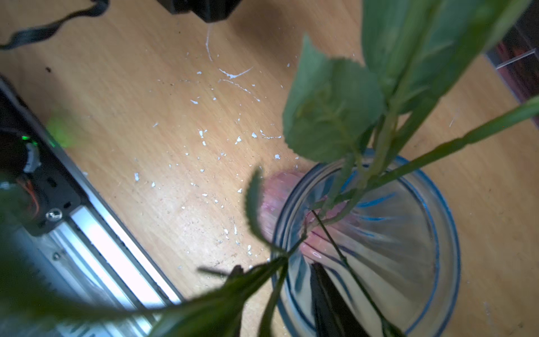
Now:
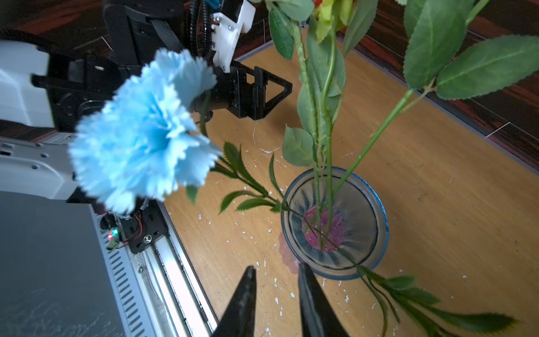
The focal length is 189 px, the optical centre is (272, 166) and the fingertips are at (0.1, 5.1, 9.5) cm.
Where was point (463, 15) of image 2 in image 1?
out of view
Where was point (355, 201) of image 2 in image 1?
[396, 203]
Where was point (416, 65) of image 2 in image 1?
out of view
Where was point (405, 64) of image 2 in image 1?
out of view
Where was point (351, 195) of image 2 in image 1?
[391, 193]
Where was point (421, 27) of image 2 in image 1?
out of view
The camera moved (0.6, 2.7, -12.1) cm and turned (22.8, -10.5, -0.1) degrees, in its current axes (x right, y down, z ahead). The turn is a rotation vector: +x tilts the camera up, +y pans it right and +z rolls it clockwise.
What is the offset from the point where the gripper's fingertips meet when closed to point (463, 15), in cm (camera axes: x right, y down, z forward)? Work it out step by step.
In image 1: out of view, so can't triangulate
Estimated depth ≈ 11.6 cm
Right of the camera ≈ 11.8 cm
Down from the camera ≈ -8.7 cm
From the fingertips = (right, down, depth) − fingertips = (11.8, -8.7, 11.6) − (0.1, 5.1, 9.5) = (11.7, -13.8, 2.1) cm
Between the fingers? no
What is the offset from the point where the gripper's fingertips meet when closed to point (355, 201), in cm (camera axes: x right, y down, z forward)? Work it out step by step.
In image 1: (396, 203)
Lens distortion: small
With the camera's turn undone = (396, 203) rotated by (-22.8, 10.5, 0.1) degrees = (488, 310)
Parallax in x = 488 − 355 = 133 px
Pixels from centre = 488 − 272 = 216 px
Depth = (focal length × move right − pixels from centre × move ahead) / parallax = (189 × 0.6 − 216 × (-12.1)) / 133 = (113.4 − (-2613.6)) / 133 = 2727 / 133 = 20.5 cm
Right of the camera ≈ 9.1 cm
Down from the camera ≈ 3.5 cm
From the fingertips = (right, down, depth) − fingertips = (9.1, 3.5, 20.5) − (0.1, 5.1, 9.5) = (9.0, -1.6, 11.0) cm
Between the fingers? no
